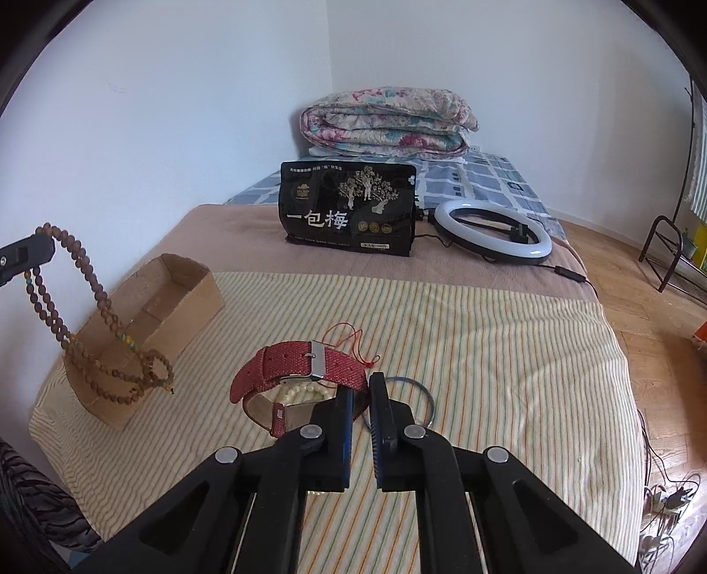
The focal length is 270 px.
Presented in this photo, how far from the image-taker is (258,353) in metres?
0.105

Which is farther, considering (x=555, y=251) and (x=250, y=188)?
(x=250, y=188)

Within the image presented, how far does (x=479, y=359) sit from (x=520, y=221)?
40.1 cm

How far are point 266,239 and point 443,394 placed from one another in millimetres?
427

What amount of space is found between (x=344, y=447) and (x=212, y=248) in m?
0.543

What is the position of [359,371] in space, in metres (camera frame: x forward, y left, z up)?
(0.116, -0.002, -0.028)

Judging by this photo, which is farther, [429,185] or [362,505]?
[429,185]

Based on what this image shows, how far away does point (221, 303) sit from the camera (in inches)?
14.21

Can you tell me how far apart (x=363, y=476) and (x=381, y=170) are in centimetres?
39.7

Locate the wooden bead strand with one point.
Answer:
(101,295)

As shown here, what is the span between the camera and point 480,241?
1.334 feet

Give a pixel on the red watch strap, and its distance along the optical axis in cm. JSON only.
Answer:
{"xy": [301, 366], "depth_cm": 10.1}

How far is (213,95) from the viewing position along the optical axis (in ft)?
1.820

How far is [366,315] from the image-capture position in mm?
339

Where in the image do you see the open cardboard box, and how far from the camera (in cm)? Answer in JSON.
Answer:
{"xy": [177, 292], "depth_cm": 38.8}

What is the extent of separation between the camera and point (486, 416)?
231 mm

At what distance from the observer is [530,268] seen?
0.403 meters

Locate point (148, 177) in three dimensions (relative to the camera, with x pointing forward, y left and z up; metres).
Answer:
(0.473, 0.519, 0.323)

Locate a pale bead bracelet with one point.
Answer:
(305,388)

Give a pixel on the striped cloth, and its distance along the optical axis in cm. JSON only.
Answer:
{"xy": [442, 335], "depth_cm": 30.6}

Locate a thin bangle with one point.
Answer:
(420, 398)

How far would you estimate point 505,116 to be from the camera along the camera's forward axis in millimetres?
1045

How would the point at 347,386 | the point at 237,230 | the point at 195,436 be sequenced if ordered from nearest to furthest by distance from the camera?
the point at 347,386
the point at 195,436
the point at 237,230
